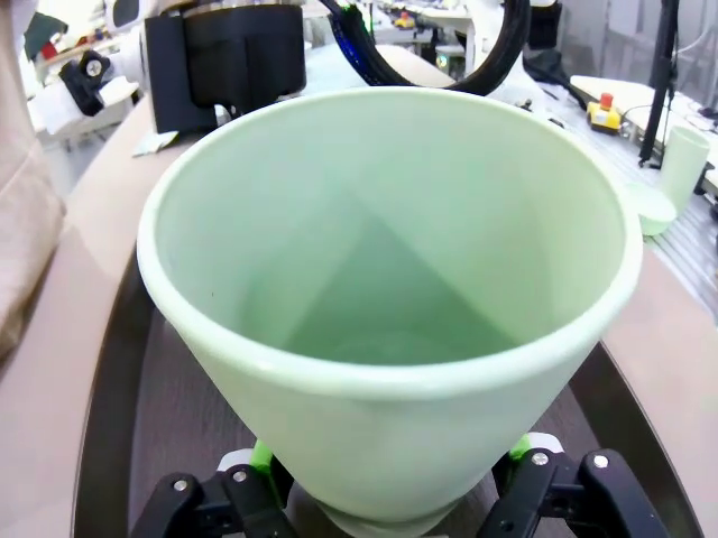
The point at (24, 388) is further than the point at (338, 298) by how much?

7.9 cm

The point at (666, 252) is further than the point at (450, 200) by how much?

40.6 cm

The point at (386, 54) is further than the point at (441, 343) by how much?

68.4 cm

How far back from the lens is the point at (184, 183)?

8.3 cm

